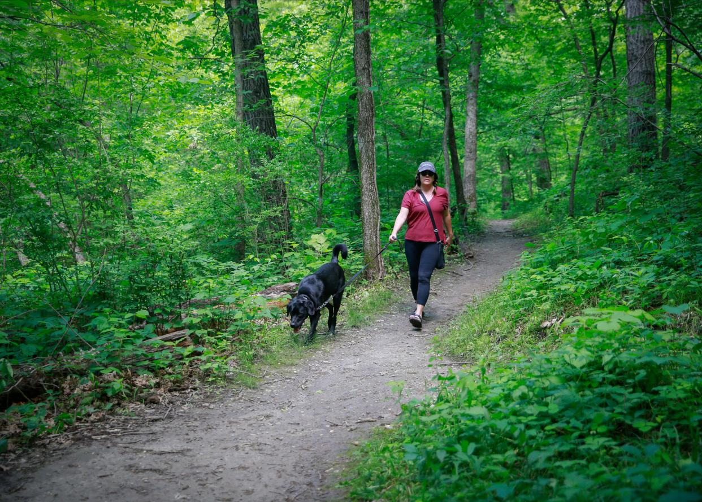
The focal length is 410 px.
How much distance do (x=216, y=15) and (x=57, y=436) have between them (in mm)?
10004

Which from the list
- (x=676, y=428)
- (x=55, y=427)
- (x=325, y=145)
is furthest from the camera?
(x=325, y=145)

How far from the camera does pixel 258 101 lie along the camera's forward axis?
9344mm

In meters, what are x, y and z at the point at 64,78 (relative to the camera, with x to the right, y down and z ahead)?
(-7.08, -4.27, 10.09)

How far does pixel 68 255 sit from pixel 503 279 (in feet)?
21.3

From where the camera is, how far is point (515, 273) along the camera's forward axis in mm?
6449

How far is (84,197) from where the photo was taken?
18.8 ft

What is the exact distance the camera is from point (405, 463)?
8.96 ft

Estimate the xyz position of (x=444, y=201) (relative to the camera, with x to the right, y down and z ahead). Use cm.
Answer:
(141, -74, 617)

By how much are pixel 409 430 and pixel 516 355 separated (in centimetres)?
156

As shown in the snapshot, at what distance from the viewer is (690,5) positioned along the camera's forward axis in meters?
5.27

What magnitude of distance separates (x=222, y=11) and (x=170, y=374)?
9.34m

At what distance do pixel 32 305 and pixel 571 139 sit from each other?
21872 millimetres

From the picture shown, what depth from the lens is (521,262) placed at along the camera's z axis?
7703mm

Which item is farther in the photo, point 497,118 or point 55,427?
point 497,118

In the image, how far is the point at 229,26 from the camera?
10102mm

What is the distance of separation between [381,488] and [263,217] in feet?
21.2

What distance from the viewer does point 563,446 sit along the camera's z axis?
217cm

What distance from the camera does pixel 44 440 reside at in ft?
10.7

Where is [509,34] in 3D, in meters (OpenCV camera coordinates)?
(4.59, -6.28, 11.84)

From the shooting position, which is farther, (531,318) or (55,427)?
(531,318)

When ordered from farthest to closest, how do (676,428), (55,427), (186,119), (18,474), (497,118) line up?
(497,118) → (186,119) → (55,427) → (18,474) → (676,428)
